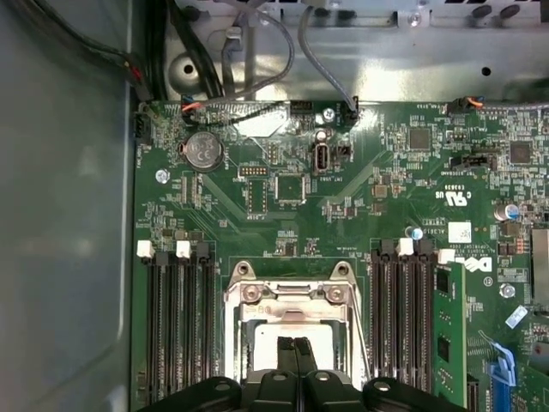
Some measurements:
how far apart the cpu at column 267, row 344 and pixel column 408, row 17
No need to be exact.
Answer: 21 centimetres.
Give me the difference in range between pixel column 399, row 224 and pixel column 41, row 82, the first being farther. No need to be exact.
Answer: 7 centimetres.
10 centimetres: is the cpu at column 267, row 344 farther than that from the camera?
Answer: Yes.
